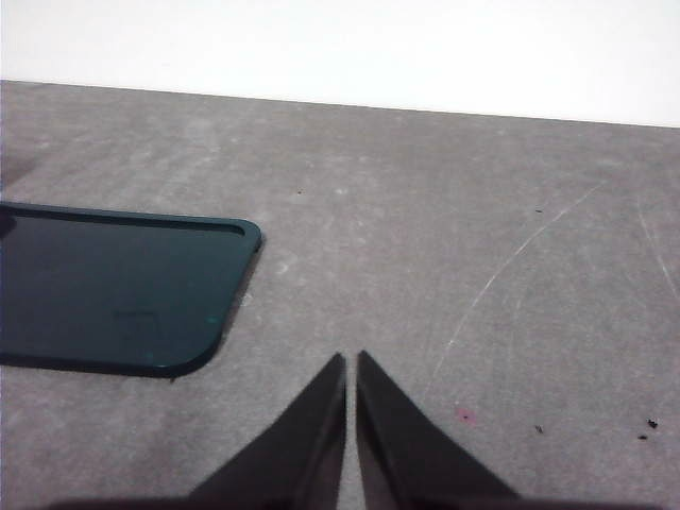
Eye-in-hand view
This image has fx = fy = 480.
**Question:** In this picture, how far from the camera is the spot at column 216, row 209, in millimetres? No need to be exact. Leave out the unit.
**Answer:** 421

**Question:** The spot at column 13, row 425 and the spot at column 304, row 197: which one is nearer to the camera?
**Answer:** spot at column 13, row 425

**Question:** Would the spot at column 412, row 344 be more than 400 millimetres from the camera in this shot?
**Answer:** Nope

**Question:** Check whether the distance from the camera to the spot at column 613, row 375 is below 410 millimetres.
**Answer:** Yep

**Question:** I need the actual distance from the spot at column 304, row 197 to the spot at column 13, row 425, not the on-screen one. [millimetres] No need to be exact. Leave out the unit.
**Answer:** 283

